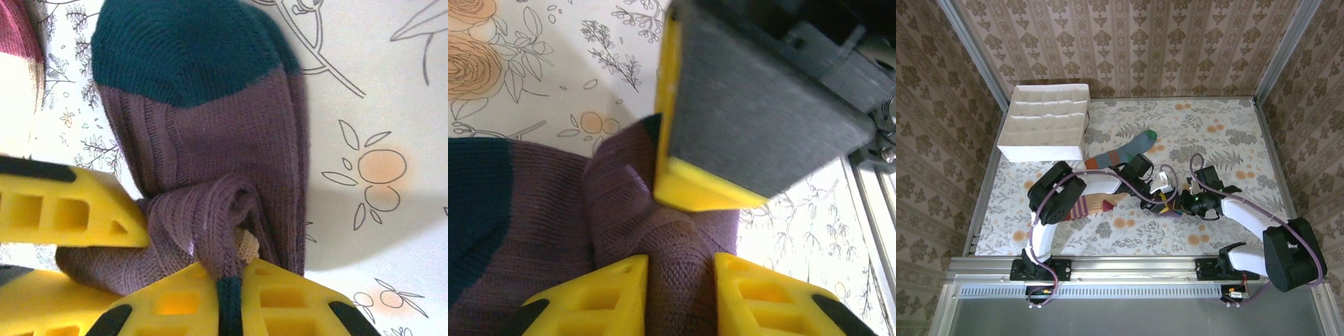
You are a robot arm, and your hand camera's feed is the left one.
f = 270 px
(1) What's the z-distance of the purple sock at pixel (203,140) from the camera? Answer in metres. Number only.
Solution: 0.104
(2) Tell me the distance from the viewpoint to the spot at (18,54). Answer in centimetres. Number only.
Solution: 15.6
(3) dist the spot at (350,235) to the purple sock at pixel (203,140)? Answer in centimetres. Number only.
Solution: 6.2
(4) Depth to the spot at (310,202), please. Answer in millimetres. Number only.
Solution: 97
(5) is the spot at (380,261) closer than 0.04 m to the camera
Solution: nope
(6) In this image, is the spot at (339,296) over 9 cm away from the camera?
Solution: nope
